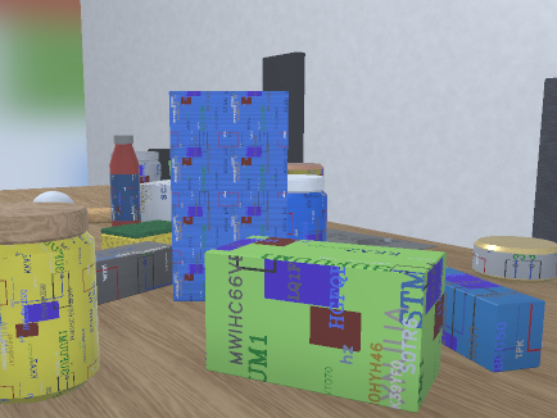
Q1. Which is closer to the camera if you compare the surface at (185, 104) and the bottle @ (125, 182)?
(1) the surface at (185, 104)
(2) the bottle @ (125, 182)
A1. (1) the surface at (185, 104)

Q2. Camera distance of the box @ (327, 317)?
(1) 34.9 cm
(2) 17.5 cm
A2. (1) 34.9 cm

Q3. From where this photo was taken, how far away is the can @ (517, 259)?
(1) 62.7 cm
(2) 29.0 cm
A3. (1) 62.7 cm

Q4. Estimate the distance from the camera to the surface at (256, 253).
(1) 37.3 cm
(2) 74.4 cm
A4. (1) 37.3 cm

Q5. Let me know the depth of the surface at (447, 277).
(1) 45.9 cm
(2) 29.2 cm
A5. (1) 45.9 cm

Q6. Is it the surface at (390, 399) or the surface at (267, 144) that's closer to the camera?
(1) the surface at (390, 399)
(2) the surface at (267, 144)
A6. (1) the surface at (390, 399)

